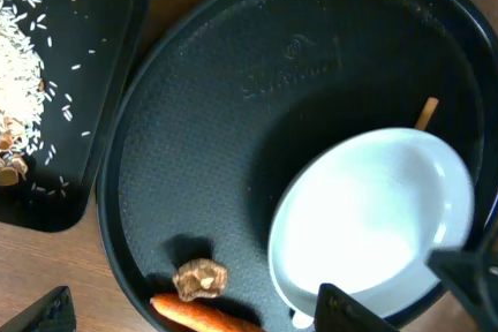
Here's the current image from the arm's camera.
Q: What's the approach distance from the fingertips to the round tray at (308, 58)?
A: 22.8 cm
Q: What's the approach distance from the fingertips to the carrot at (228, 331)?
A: 16.5 cm
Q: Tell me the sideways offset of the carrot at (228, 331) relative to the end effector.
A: 2.8 cm to the right
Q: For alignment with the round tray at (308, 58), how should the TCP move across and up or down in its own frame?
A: 8.6 cm to the right; 2.4 cm up
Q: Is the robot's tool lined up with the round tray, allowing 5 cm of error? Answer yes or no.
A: no
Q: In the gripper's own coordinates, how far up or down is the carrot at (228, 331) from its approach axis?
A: 20.1 cm down
